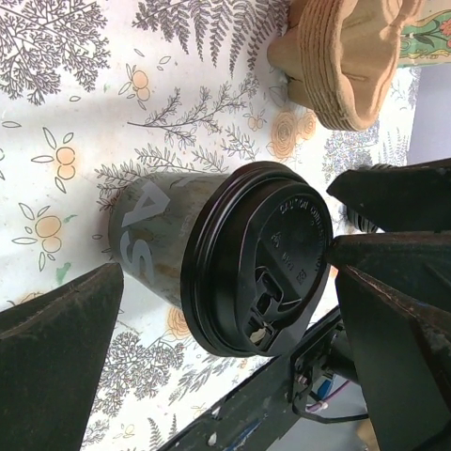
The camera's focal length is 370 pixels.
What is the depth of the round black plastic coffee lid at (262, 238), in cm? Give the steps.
Physical span ≈ 8.7 cm
Endpoints: (233, 355), (281, 164)
Span in the image = √((281 - 233)² + (355 - 164)²) = 197 px
Depth = focal length × physical span / span in the image = 370 × 8.7 / 197 = 16.3 cm
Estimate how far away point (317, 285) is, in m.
0.19
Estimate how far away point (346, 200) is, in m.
0.21
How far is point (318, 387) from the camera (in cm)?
51.4
